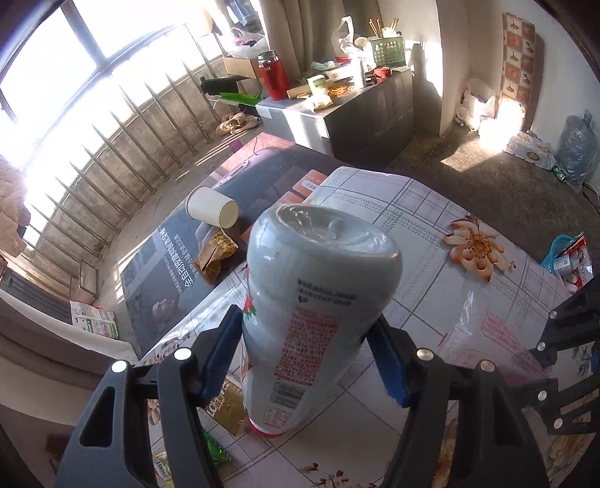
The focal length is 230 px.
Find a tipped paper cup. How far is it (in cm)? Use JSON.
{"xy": [212, 207], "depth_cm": 37.1}
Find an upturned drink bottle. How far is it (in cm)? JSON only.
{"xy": [318, 293], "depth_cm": 6.9}
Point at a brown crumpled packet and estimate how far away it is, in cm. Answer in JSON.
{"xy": [215, 256], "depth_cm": 34.7}
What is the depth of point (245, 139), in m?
1.399
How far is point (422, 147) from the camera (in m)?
0.923
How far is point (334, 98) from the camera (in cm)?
58.2
